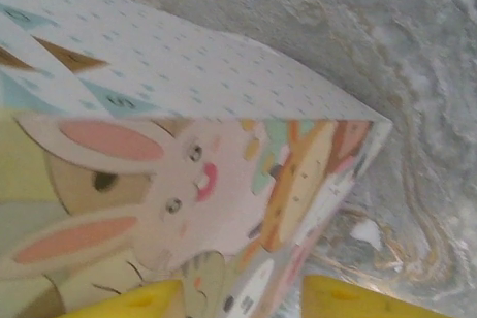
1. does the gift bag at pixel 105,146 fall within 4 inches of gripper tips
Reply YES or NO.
YES
